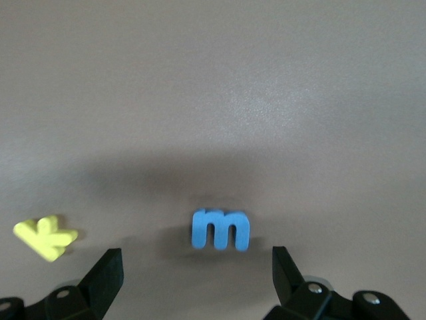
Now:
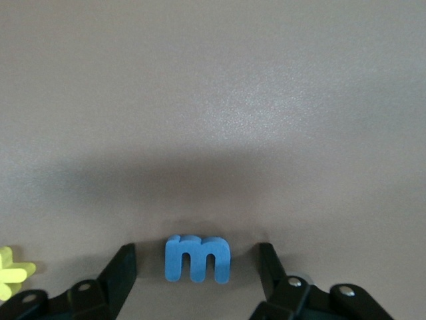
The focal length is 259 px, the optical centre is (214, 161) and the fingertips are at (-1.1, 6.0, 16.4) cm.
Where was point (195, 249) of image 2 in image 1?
[219, 220]
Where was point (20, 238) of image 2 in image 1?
[64, 208]
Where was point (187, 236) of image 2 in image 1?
[211, 209]
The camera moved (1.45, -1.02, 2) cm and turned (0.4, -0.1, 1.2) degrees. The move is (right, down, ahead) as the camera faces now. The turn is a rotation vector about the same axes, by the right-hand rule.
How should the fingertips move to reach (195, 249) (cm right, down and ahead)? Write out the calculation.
Match in image 1: (219, 220)
Lens distortion: small
Without the rotation = (219, 220) rotated by (-0.4, 0.1, -1.2) degrees = (221, 222)
Disparity in y = 222 - 249 = -27 px
Pixels from centre = 222 - 161 = 61 px
Depth = (focal length × move down - pixels from centre × move ahead) / disparity = (259 × (-1.02) - 61 × 2) / (-27) = (-264.18 - 122) / (-27) = -386.18 / (-27) = 14.3 cm
Right of the camera = (x - centre x) × depth / focal length = (195 - 214) × 14.3 / 259 = -1.0 cm
Down from the camera = (y - centre y) × depth / focal length = (249 - 161) × 14.3 / 259 = 4.9 cm
Offset = (right, down, depth) - fingertips = (-1.0, 4.9, 14.3) - (-1.1, 6.0, 16.4) = (0.1, -1.1, -2.1) cm
Between the fingers? maybe
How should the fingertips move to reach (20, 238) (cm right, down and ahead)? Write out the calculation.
Match in image 1: (64, 208)
Lens distortion: small
Without the rotation = (64, 208) rotated by (-0.4, 0.1, -1.2) degrees = (65, 213)
Disparity in x = 65 - 20 = 45 px
Pixels from centre = 65 - 214 = -149 px
Depth = (focal length × move right - pixels from centre × move ahead) / disparity = (259 × 1.45 - (-149) × 2) / 45 = (375.55 - (-298)) / 45 = 673.55 / 45 = 15.0 cm
Right of the camera ≈ -11.4 cm
Down from the camera ≈ 4.5 cm
Offset = (right, down, depth) - fingertips = (-11.4, 4.5, 15.0) - (-1.1, 6.0, 16.4) = (-10.3, -1.5, -1.4) cm
Between the fingers? no
